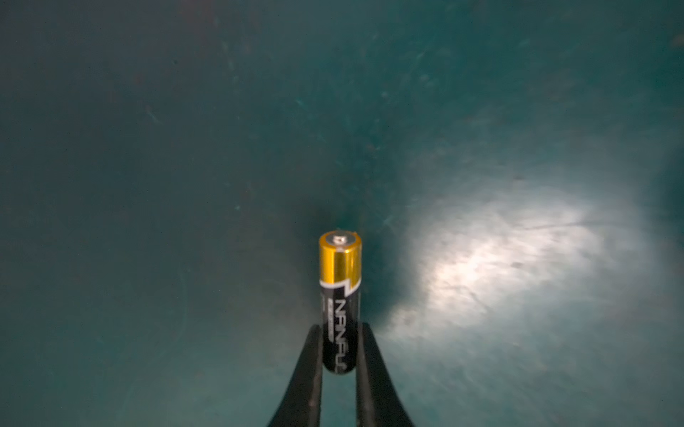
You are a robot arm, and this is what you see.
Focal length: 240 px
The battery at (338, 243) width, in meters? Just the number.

0.013

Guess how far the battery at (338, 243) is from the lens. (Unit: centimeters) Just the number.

7.7

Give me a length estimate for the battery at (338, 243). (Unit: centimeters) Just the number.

5.0

